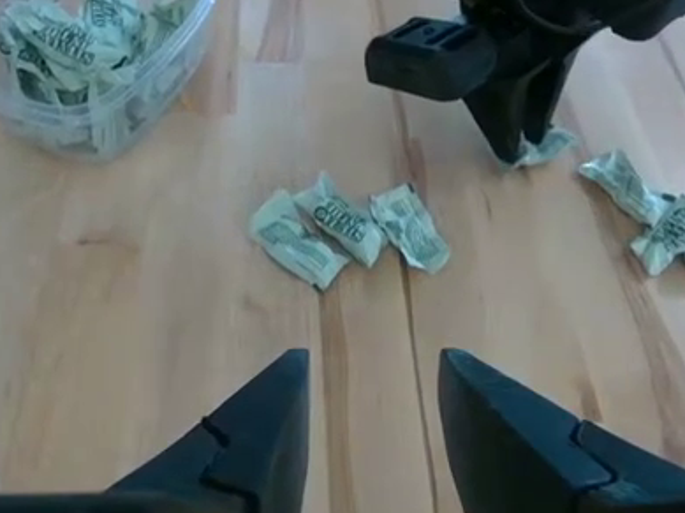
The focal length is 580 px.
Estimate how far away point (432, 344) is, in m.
0.279
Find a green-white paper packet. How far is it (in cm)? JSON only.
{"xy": [338, 215], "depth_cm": 30.2}
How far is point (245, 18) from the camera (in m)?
0.386
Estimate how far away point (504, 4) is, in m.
0.271
